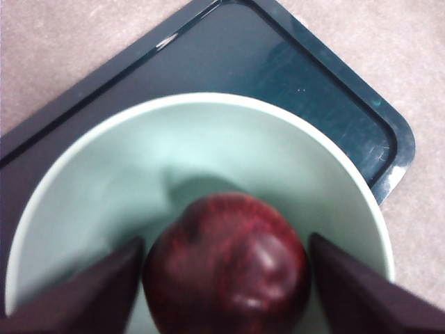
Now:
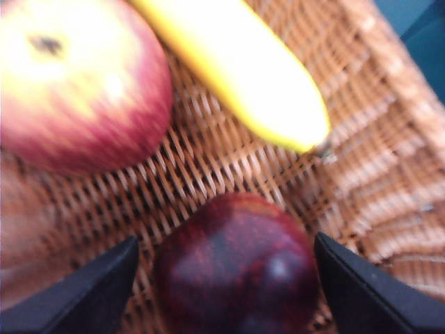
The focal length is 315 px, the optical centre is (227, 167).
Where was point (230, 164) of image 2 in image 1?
out of view
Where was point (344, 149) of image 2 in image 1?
out of view
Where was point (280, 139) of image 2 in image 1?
out of view
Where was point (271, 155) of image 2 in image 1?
out of view
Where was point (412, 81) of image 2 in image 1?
out of view
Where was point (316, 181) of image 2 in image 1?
out of view
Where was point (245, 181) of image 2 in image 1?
out of view
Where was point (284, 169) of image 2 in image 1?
out of view
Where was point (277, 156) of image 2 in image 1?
out of view
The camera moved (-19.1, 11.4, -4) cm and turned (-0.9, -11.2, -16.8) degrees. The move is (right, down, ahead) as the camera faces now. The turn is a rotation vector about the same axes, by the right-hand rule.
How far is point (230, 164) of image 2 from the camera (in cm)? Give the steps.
Same point in image 1: out of view, so can't triangulate
Depth ≈ 17.0 cm
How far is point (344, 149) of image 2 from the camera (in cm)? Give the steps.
Same point in image 1: out of view, so can't triangulate
Depth ≈ 15.0 cm
